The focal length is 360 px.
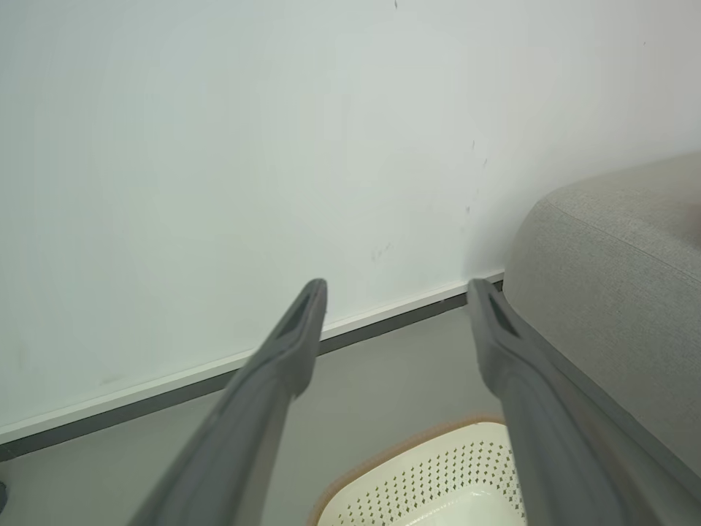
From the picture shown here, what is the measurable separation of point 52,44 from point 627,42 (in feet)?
2.977

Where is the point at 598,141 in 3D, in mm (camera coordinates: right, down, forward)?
(550, -274, 725)

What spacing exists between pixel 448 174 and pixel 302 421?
0.518 metres

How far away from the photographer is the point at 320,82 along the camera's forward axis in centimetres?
50.4

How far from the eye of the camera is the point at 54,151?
1.482ft

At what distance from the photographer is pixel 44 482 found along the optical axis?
577 mm

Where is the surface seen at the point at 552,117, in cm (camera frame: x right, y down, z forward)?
(39.6, -28.9, 65.5)

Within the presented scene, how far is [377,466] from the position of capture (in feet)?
1.337

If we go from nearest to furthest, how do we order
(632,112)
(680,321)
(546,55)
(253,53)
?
1. (680,321)
2. (253,53)
3. (546,55)
4. (632,112)

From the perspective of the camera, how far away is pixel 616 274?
438 millimetres

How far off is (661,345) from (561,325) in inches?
6.00

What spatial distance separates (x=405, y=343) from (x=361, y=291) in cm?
15.6

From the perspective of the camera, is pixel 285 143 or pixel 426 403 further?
pixel 426 403

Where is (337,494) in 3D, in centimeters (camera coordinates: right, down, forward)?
(-1.5, 26.1, 38.7)

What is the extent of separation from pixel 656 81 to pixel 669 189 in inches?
15.32

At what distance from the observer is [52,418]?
1.976ft

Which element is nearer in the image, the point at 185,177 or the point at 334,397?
the point at 185,177

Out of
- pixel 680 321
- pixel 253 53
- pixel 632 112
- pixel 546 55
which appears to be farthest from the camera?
pixel 632 112

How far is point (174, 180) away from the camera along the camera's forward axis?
50.8cm

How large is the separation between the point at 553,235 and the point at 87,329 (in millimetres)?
737

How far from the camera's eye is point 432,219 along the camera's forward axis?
2.226 feet

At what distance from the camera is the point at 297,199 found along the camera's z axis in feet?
1.884

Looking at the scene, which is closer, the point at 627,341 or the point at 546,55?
the point at 627,341
